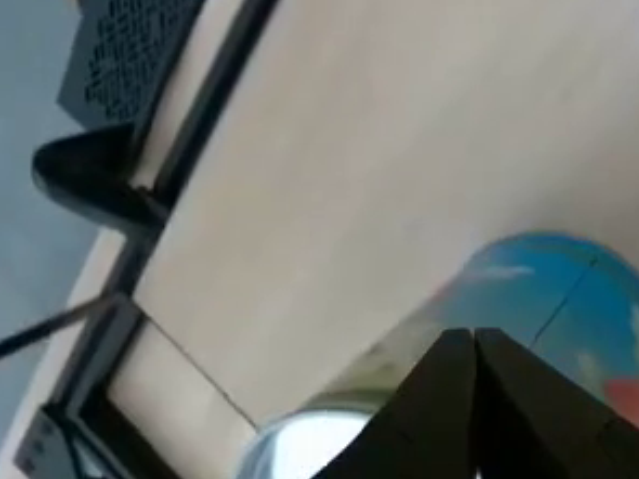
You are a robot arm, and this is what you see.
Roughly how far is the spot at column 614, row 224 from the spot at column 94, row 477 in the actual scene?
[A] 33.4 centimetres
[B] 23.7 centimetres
A
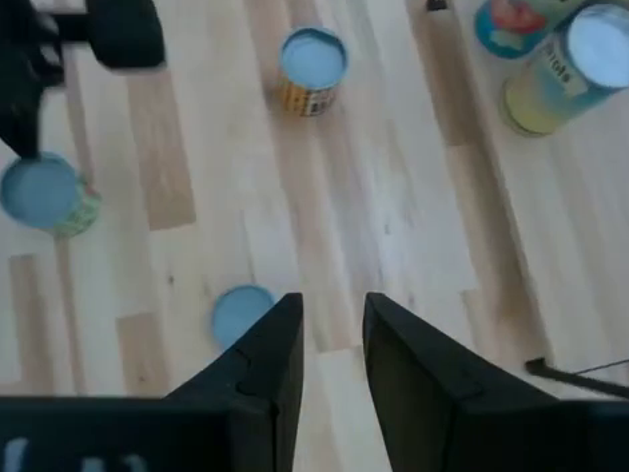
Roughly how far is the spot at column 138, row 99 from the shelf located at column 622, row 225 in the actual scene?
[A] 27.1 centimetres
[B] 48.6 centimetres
B
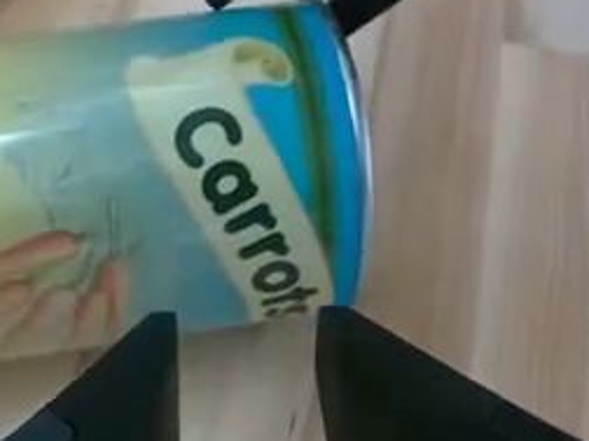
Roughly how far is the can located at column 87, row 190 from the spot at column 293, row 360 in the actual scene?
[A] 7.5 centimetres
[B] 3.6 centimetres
A
